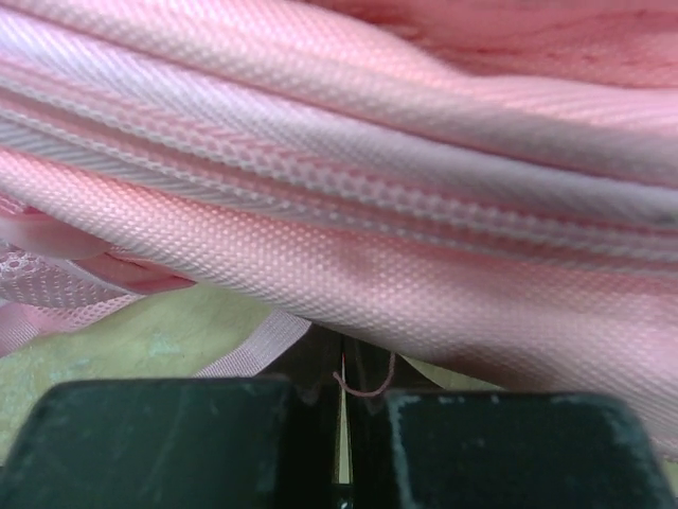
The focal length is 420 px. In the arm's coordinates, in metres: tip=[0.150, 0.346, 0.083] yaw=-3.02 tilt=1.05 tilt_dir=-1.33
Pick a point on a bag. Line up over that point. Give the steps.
Bag: pixel (439, 179)
Where the gripper would land: (343, 311)
Gap right in the image: about 0.034 m
Gap up in the image: about 0.013 m
Image right, in the arm's axes = (cos(yaw), sin(yaw)) = (cos(-3.02), sin(-3.02)) = (-0.993, -0.121)
Image up, in the arm's axes = (-sin(yaw), cos(yaw)) = (0.121, -0.993)
Move = gap right * image right + gap up * image up = 0.034 * (-0.993, -0.121) + 0.013 * (0.121, -0.993) = (-0.032, -0.017) m
Target = tip + move = (0.150, 0.346) + (-0.032, -0.017) = (0.118, 0.329) m
Length of the move = sqrt((-0.032)^2 + (-0.017)^2) = 0.036 m
Lined up before the move (within 0.02 m)? 0.036 >= 0.02, so no
